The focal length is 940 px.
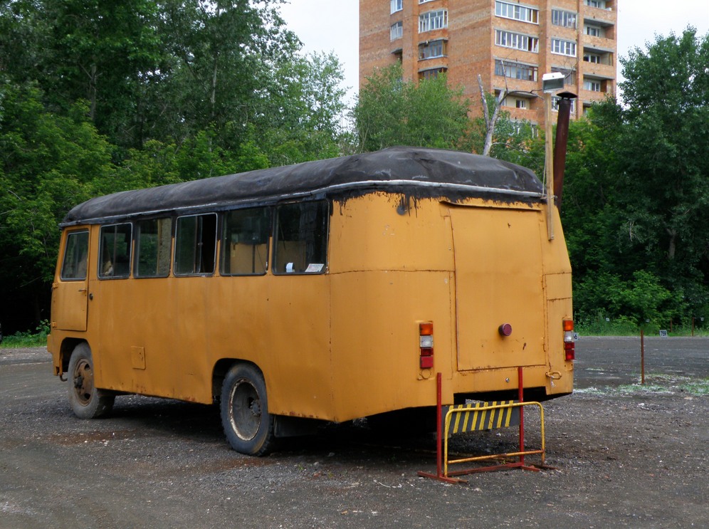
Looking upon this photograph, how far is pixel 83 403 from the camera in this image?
42.9 feet

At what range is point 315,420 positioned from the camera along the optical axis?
970cm

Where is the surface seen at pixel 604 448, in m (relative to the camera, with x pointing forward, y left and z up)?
(10.09, -2.68, -1.98)

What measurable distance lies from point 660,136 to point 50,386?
33097 millimetres

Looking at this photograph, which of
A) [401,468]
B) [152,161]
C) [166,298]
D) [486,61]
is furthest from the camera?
[486,61]

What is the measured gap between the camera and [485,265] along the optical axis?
900 centimetres

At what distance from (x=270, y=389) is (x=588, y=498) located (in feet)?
11.0

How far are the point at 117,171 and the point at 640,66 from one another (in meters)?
25.1

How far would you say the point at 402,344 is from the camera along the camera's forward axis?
838 centimetres

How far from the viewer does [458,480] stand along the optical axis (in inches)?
320

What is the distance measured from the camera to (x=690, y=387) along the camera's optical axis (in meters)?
16.5

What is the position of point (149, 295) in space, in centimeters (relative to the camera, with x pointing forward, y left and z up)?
(1147, 251, -38)

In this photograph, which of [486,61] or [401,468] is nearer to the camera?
[401,468]

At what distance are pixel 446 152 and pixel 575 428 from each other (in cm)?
429

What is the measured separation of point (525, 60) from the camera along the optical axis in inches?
3123

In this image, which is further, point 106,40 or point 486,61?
point 486,61

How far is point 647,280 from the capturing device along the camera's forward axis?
43531mm

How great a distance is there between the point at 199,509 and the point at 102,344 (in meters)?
5.60

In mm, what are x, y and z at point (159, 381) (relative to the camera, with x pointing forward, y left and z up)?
(11266, 2338, -1402)

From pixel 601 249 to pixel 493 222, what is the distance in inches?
1587

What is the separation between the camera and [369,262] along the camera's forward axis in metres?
8.43

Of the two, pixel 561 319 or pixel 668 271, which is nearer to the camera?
pixel 561 319

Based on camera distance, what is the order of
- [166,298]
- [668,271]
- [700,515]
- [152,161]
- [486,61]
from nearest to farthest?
1. [700,515]
2. [166,298]
3. [152,161]
4. [668,271]
5. [486,61]
